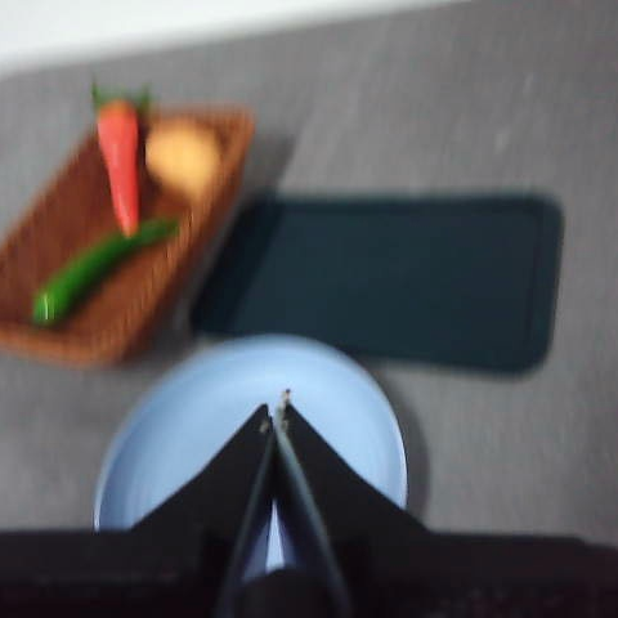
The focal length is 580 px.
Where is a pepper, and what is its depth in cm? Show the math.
Pixel: (99, 269)
Opposite edges: (31, 316), (160, 218)
Span in the image = √((160 - 31)² + (316 - 218)²) = 162 px
Physical span ≈ 14.5 cm
Depth = focal length · physical span / span in the image = 580 · 14.5 / 162 = 51.9 cm
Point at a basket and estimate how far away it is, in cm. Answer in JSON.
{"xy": [9, 303], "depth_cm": 51.8}
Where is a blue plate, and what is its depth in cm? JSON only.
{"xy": [189, 426], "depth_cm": 42.1}
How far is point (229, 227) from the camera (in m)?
0.530
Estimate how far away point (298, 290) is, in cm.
46.1
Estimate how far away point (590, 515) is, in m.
0.310
